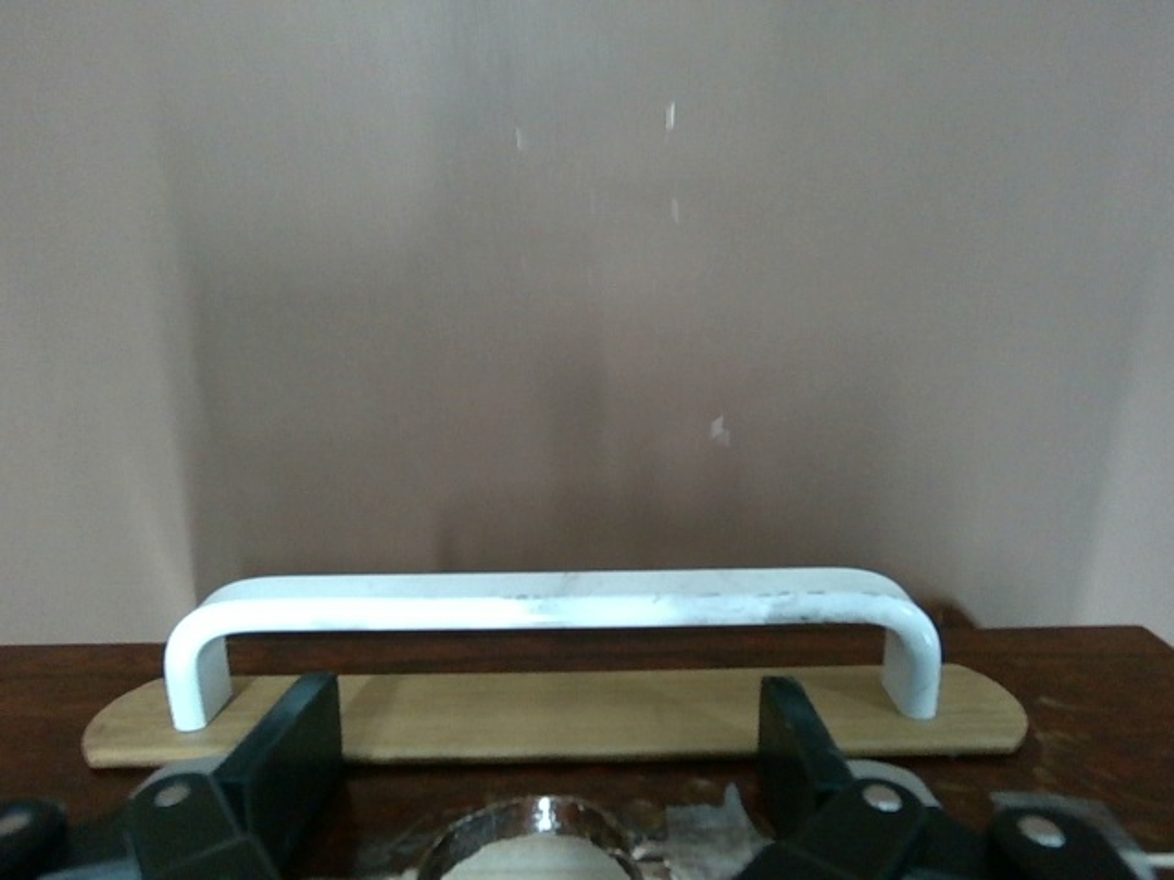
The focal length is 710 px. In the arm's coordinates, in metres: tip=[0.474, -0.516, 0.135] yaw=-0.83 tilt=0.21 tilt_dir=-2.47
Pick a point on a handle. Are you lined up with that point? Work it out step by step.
Handle: pixel (710, 596)
Where the gripper would land: (572, 490)
Offset right in the image ≈ 0.038 m
Offset up in the image ≈ 0.026 m (measured in the arm's xy plane; from this camera angle, the point appears below the landing spot)
Image right, in the arm's axes = (cos(yaw), sin(yaw)) = (cos(-0.83), sin(-0.83)) = (0.675, -0.738)
Image up, in the arm's axes = (-sin(yaw), cos(yaw)) = (0.738, 0.675)
Move = offset right × image right + offset up × image up = 0.038 × (0.675, -0.738) + 0.026 × (0.738, 0.675) = (0.045, -0.010) m
New position = tip + move = (0.474, -0.516) + (0.045, -0.010) = (0.519, -0.526) m
Length of the move = √(0.045² + (-0.010)²) = 0.046 m
Lined up (within 0.02 m)? 0.046 ≥ 0.02, so no
